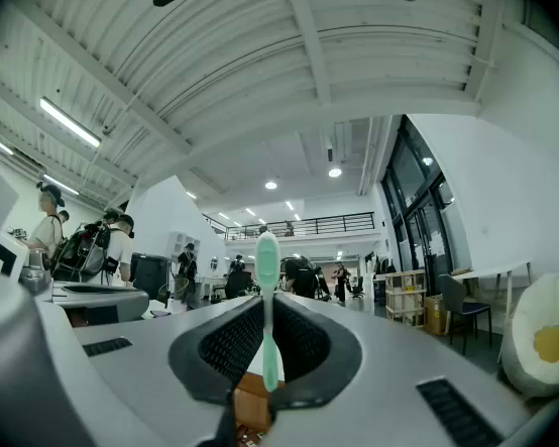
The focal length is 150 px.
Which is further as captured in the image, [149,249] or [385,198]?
[385,198]

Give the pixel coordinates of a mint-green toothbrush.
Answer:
[268,307]

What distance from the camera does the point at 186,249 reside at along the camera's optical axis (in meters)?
3.684

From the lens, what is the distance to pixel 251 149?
5.252 m

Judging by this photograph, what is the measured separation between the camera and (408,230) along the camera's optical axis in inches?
145.53

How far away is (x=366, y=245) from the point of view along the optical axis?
5.961 m

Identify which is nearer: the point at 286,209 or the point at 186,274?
the point at 186,274

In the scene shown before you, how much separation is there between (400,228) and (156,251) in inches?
272.94

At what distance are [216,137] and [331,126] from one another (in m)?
3.740

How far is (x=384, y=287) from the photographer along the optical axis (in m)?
4.050

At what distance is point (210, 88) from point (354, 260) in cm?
796.5

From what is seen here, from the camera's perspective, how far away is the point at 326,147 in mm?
4231

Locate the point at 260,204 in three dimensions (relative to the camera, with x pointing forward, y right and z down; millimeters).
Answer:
(7205, -890, -917)

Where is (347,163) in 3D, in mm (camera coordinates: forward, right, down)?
(5394, 2628, -2264)

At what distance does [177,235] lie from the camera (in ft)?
11.408

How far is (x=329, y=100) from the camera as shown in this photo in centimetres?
116.5

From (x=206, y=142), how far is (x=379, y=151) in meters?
4.827

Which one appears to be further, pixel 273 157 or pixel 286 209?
pixel 286 209
